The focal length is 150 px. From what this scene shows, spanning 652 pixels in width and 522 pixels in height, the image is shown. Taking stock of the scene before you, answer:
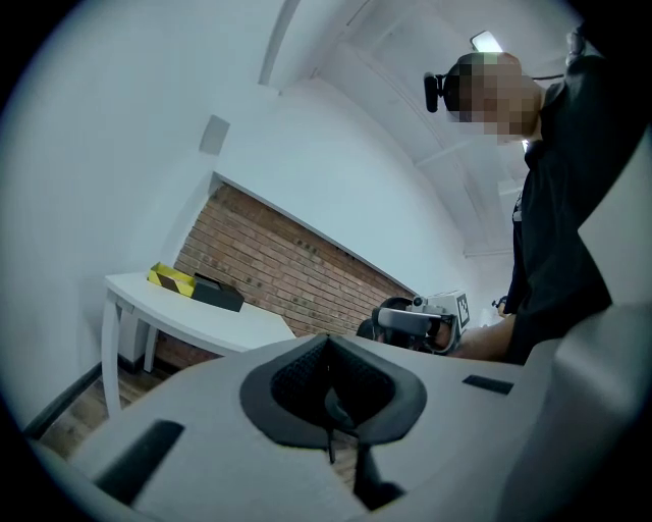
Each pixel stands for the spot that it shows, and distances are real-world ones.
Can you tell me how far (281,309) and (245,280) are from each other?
33.2cm

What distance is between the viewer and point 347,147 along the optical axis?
1.258 m

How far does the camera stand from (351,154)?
1275 millimetres

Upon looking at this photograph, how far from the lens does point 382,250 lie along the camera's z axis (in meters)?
1.364

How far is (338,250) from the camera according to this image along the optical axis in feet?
4.316

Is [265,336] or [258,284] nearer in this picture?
[265,336]

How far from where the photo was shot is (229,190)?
3.066ft

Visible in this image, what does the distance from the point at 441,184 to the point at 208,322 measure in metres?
2.964

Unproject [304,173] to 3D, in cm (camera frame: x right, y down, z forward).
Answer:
(-16.5, -63.6, 104.6)

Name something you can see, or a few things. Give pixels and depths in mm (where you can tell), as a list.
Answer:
- yellow box (171, 278)
- black box (216, 296): 616 mm

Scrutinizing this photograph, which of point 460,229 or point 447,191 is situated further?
point 460,229

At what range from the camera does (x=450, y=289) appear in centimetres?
211.6

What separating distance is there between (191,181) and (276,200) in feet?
1.774

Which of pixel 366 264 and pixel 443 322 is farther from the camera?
pixel 366 264

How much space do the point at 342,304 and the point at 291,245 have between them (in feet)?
2.184

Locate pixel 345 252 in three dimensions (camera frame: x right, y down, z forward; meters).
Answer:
(0.172, -0.066, 1.348)

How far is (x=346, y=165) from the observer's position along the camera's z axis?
1.236 meters

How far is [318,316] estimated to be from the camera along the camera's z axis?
120.2 centimetres
